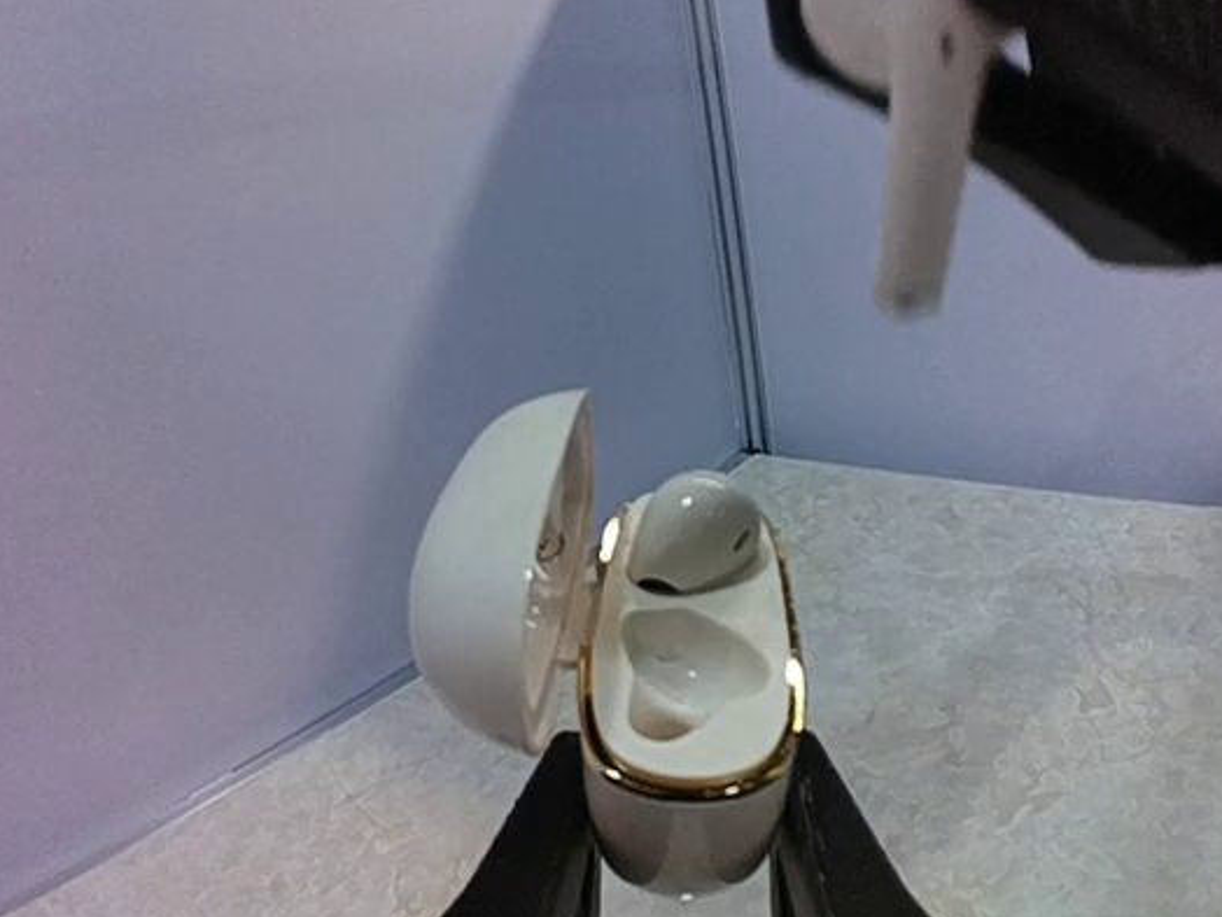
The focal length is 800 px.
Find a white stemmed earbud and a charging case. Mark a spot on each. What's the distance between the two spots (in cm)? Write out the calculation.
White stemmed earbud: at (696, 542), depth ≈ 8.8 cm
Charging case: at (691, 677), depth ≈ 7.5 cm
Offset in the image plane ≈ 1.1 cm
Depth offset = 8.8 - 7.5 = 1.3 cm
Straight-line distance = √(offset in the image plane² + depth offset²) = √(1.1² + 1.3²) = 1.7 cm
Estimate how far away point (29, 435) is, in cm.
41.6
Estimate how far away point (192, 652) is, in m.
0.510
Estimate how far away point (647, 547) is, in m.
0.087
